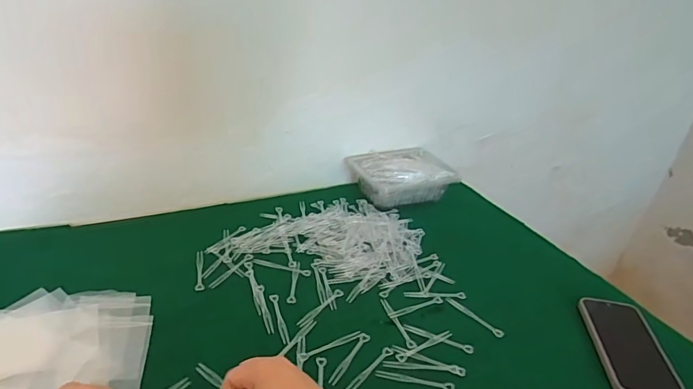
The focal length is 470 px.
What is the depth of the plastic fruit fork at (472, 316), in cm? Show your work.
Edge pixels: (447, 297), (503, 336)
True span ≈ 9.0 cm
Apparent span = √((503 - 447)² + (336 - 297)²) = 68 px
Distance from the camera = focal length · true span / apparent span = 470 · 9.0 / 68 = 62.2 cm
